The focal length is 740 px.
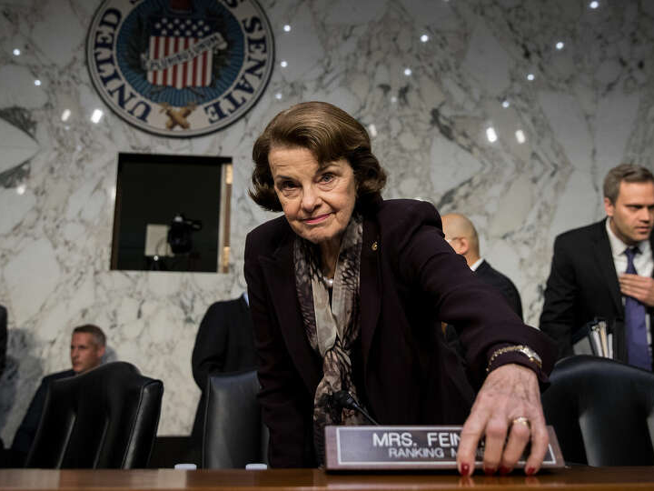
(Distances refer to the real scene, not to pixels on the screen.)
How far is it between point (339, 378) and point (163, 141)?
361 centimetres

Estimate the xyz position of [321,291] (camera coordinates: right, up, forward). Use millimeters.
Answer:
(-12, -94, 1530)

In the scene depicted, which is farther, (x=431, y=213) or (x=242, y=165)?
(x=242, y=165)

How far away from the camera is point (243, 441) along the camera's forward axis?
5.99ft

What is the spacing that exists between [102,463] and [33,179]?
131 inches

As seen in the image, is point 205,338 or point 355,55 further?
point 355,55

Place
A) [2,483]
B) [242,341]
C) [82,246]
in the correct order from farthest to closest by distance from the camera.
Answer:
[82,246]
[242,341]
[2,483]

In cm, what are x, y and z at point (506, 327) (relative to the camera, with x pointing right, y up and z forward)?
(26, -12, 107)

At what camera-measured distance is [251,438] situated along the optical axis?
1838 mm

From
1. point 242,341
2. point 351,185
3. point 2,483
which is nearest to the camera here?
point 2,483

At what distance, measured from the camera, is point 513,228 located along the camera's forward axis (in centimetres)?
477

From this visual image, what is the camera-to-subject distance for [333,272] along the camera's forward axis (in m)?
1.58

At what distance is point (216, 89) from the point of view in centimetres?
483

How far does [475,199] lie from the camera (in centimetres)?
479

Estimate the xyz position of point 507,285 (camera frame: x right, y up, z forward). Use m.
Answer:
(0.80, -0.17, 3.26)

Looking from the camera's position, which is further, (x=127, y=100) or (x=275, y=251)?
(x=127, y=100)

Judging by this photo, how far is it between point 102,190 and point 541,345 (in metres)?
4.04

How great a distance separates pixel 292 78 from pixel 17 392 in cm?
256

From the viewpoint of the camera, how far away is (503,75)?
4936 millimetres

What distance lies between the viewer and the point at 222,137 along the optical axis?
4.79m

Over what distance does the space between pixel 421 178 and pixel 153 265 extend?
70.5 inches

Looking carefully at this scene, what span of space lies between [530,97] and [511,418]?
4.34m

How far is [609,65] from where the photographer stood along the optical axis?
16.3 ft
